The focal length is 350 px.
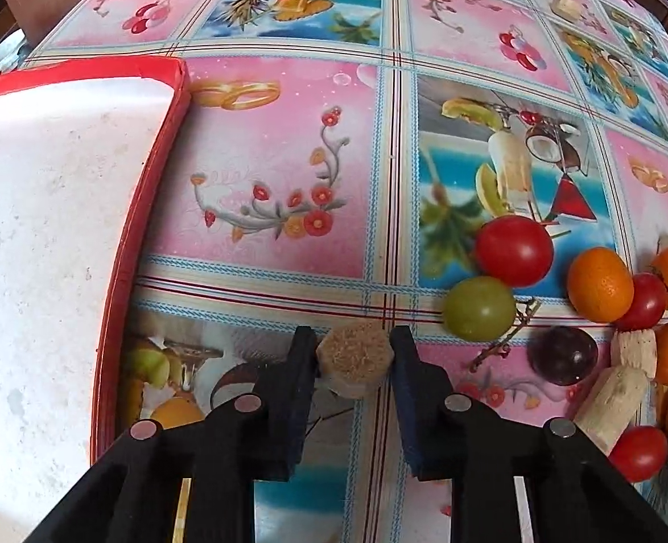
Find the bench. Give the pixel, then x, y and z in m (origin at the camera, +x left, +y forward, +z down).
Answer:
[276,144], at (0.027, 0.156, -0.059)

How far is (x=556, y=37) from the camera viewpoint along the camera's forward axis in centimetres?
21.2

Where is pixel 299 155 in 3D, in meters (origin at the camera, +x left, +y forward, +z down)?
(0.017, 0.155, -0.053)

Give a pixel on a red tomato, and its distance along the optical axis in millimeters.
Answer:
[515,251], 118 millimeters

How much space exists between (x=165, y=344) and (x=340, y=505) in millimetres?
91

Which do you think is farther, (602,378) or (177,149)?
(177,149)

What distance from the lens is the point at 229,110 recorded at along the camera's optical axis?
162 millimetres

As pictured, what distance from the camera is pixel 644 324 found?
11.7 centimetres

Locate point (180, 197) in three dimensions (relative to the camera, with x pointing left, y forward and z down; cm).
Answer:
(7.0, 14.6, -3.2)

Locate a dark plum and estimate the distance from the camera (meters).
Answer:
[564, 353], 0.111 meters

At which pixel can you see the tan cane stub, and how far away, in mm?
[353,363], 103 mm

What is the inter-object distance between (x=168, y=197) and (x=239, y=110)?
2.29 inches

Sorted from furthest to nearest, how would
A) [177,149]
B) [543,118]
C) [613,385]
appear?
1. [543,118]
2. [177,149]
3. [613,385]

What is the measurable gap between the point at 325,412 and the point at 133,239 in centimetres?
9.6

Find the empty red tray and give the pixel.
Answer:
(37, 233)

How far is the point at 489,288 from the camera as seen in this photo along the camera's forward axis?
0.117m

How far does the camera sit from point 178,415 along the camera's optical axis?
118mm

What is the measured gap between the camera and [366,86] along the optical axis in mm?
170

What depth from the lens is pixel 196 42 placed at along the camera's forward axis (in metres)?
0.179

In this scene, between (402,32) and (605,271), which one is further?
(402,32)

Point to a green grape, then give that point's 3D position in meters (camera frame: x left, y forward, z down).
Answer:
(479, 309), at (-0.051, 0.116, 0.014)

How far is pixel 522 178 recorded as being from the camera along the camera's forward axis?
15.9 cm

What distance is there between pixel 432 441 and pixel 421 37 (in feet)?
0.752
